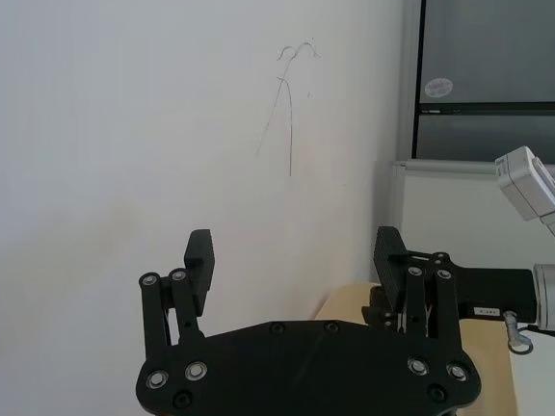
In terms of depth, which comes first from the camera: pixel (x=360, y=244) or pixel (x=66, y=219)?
pixel (x=66, y=219)

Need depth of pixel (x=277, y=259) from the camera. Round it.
around 47 cm

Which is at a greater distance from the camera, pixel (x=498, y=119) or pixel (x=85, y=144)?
pixel (x=498, y=119)

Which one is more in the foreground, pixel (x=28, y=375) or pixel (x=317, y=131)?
pixel (x=28, y=375)

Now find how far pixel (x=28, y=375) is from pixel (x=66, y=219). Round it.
around 8 cm

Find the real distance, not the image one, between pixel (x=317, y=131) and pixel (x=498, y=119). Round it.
around 93 cm

